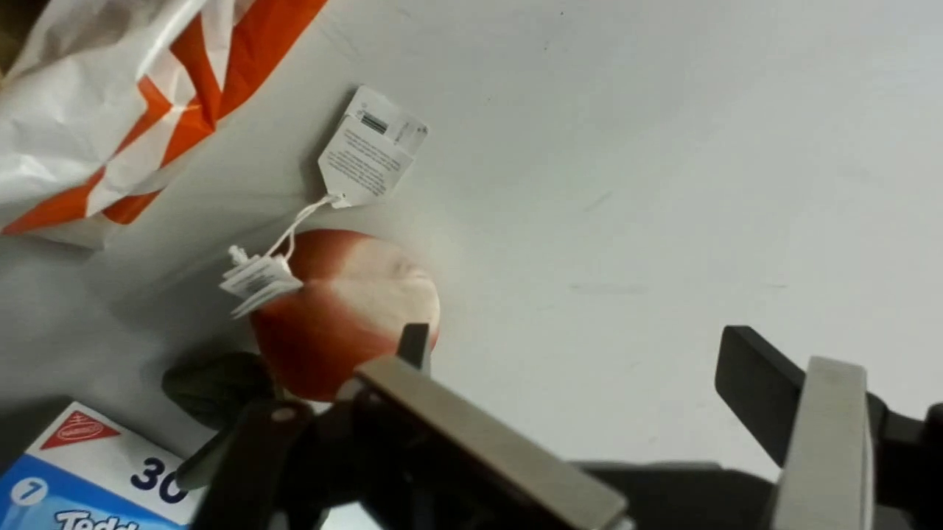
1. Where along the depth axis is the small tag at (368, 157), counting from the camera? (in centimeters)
23.1
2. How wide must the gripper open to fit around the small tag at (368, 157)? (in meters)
0.032
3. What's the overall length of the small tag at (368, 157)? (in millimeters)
53
